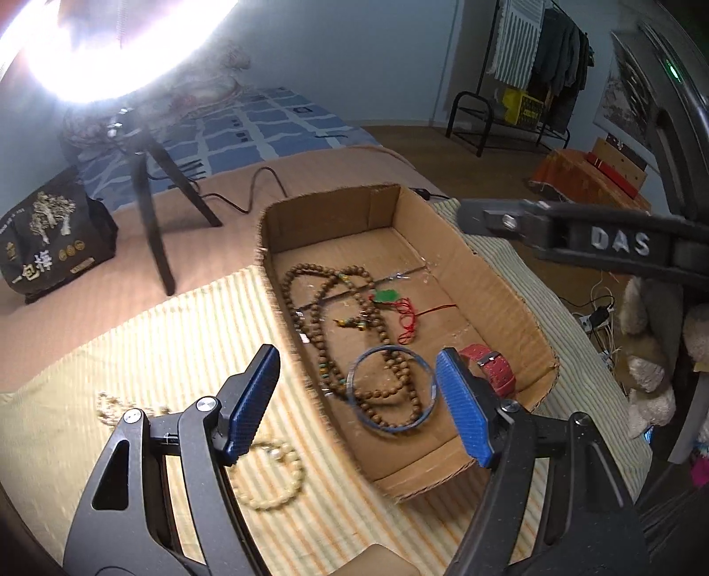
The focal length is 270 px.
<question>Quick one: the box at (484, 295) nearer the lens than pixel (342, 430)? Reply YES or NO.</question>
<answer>NO</answer>
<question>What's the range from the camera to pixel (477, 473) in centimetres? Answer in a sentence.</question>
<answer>Pixel (477, 473) sits about 16.1 centimeters away.</answer>
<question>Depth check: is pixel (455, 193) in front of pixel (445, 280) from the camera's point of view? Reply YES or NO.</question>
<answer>NO</answer>
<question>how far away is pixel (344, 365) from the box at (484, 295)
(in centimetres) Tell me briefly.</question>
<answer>~14.1 centimeters</answer>
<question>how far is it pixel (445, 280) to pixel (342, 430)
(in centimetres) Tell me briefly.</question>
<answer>Best guess: 18.0 centimeters.</answer>
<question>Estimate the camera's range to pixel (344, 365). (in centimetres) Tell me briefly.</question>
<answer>Roughly 21.4 centimeters from the viewpoint.</answer>
